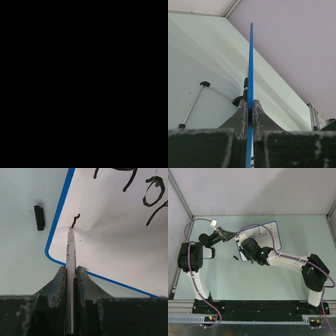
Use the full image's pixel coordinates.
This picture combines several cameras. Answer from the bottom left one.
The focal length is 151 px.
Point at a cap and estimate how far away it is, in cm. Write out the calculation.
Position in the image: (39, 218)
Opposite edges: (37, 205), (42, 230)
Apparent size = √((42 − 37)² + (230 − 205)²) = 25 px
True size ≈ 4.2 cm
Depth = focal length × true size / apparent size = 151 × 4.2 / 25 = 25.4 cm
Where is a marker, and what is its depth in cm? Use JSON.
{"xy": [70, 248], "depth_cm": 15.8}
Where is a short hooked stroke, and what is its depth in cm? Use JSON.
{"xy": [75, 220], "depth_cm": 18.0}
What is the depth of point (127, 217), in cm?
16.5
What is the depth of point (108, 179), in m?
0.141
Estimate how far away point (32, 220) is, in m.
0.260
